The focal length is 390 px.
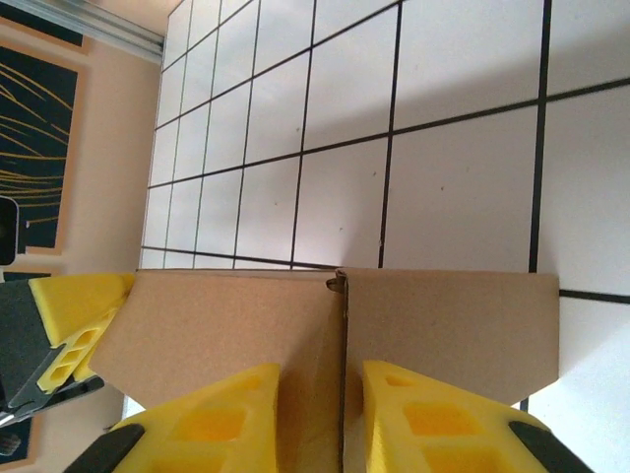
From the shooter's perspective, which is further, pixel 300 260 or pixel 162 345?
pixel 300 260

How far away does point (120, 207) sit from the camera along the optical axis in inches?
28.11

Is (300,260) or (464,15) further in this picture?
(300,260)

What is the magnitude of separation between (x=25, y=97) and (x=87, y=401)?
52.9cm

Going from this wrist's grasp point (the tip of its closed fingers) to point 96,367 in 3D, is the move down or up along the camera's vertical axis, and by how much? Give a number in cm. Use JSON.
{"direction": "down", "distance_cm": 2.7}

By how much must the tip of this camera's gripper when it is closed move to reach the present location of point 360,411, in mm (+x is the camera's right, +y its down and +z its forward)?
(8, 4, -5)

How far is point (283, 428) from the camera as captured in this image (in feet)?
0.278

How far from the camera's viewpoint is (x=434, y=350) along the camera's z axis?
0.359 ft

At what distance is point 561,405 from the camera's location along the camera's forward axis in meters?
0.185

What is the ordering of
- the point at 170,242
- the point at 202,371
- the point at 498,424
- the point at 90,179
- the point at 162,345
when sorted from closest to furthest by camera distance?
the point at 498,424
the point at 202,371
the point at 162,345
the point at 170,242
the point at 90,179

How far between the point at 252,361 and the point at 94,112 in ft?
2.425

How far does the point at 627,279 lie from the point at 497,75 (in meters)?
0.129

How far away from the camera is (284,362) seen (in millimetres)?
94

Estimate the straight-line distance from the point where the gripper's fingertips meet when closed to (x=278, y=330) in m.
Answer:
0.017

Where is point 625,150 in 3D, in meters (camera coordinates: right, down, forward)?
(0.142, -0.041, 0.176)

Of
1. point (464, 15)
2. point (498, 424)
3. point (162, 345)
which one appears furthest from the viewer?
point (464, 15)

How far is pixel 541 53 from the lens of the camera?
0.207 m

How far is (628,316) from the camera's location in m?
0.170

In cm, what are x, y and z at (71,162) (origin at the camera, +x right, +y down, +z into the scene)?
(-42.0, -13.5, 66.5)

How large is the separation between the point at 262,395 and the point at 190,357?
0.208ft

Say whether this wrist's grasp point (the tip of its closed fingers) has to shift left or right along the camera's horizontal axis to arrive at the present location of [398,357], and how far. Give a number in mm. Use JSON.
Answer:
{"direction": "right", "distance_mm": 19}

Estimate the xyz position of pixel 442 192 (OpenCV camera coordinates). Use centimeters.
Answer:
(8.0, -3.0, 24.4)

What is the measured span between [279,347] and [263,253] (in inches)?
11.46

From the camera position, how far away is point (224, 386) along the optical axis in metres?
0.078

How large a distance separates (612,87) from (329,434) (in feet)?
0.671

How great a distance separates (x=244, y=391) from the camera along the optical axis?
76mm

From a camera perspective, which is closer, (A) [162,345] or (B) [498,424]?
(B) [498,424]
